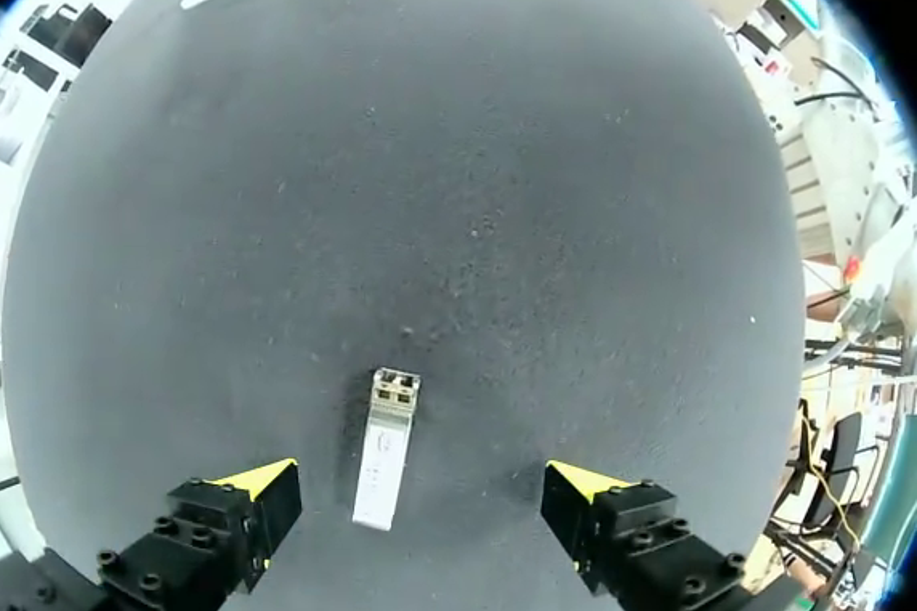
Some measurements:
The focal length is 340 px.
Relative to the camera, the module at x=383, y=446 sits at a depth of 10.0 cm.
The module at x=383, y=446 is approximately 1.3 cm in width.
